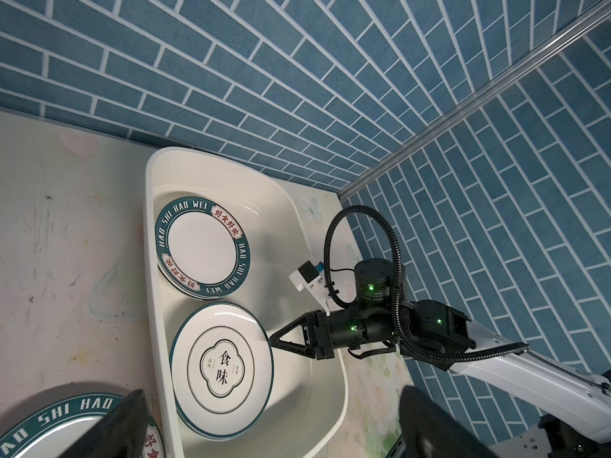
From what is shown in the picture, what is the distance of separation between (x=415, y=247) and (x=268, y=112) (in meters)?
0.634

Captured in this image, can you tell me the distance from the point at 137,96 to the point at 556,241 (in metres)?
0.973

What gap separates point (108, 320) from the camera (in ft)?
0.993

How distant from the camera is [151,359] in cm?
32.2

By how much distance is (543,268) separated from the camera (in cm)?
73.0

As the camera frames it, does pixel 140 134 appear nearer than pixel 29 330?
No

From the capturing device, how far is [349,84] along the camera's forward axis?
0.585 meters

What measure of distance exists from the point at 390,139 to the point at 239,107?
525mm

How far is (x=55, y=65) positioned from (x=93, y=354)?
1.205 ft

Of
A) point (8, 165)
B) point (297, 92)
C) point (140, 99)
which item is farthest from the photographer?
point (297, 92)

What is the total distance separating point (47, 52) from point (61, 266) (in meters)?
0.262

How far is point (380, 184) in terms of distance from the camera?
995 mm

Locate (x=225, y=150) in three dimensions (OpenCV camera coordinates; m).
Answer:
(-0.195, -0.171, 0.605)

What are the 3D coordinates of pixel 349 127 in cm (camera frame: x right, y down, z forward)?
(11.0, -24.6, 72.0)

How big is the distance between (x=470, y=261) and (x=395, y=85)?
1.682ft

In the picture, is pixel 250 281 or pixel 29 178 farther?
pixel 250 281

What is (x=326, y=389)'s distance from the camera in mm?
469

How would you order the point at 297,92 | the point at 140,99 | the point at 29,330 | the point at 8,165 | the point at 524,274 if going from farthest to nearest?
the point at 524,274 > the point at 297,92 > the point at 140,99 > the point at 8,165 > the point at 29,330

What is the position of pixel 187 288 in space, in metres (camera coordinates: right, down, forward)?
(-0.187, 0.088, 0.377)

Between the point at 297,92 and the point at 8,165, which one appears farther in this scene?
the point at 297,92

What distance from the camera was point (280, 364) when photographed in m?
0.478

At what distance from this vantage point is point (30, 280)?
26.2 cm

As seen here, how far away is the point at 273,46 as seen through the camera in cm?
44.2
